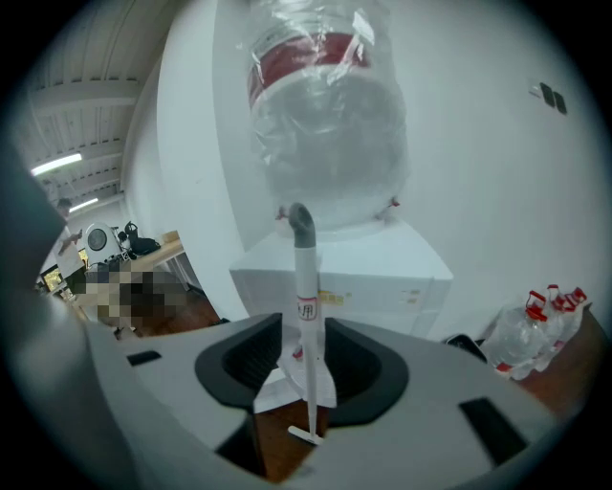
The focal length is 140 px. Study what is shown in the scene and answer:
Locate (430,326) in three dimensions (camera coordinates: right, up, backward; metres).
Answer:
(0.166, -0.111, -0.141)

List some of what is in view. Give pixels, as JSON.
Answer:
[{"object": "water dispenser", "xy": [382, 278]}]

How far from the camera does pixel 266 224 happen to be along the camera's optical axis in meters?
0.543

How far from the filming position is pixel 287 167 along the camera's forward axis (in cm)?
17.3

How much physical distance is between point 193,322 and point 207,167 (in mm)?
1691

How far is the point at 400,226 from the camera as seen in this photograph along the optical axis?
241 millimetres

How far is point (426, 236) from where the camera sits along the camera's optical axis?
17.06 inches

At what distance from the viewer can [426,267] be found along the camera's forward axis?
5.14 inches

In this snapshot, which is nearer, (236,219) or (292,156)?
(292,156)

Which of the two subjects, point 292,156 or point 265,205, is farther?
point 265,205

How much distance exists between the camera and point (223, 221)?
436 mm

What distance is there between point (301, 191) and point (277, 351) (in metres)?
0.180

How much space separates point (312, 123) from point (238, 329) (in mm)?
193

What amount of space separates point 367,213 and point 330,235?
0.215 feet

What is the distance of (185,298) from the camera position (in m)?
1.617

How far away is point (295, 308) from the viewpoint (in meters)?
0.186

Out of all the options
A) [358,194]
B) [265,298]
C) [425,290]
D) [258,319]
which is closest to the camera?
[258,319]

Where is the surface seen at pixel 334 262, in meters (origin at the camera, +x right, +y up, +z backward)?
(0.032, -0.022, -0.164)
